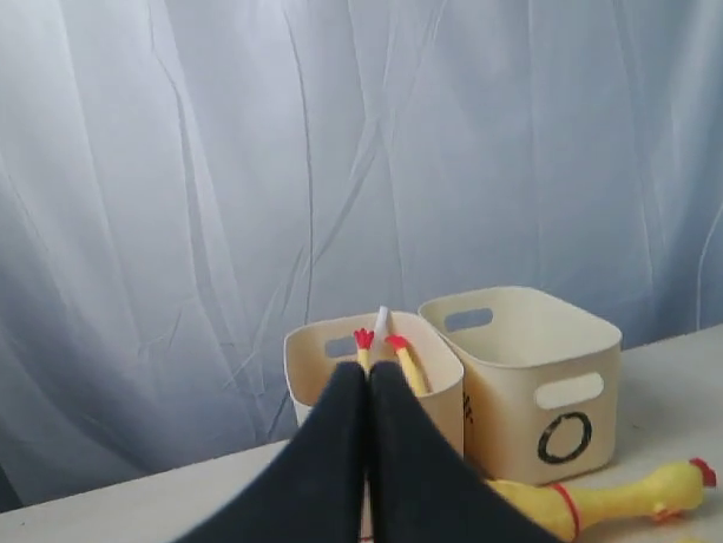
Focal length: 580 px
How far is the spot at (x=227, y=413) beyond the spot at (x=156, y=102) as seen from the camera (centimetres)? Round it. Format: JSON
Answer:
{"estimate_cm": 15}
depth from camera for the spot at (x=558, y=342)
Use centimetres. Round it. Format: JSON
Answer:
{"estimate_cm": 77}
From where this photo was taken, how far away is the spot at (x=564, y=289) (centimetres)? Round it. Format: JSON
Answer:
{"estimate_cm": 104}
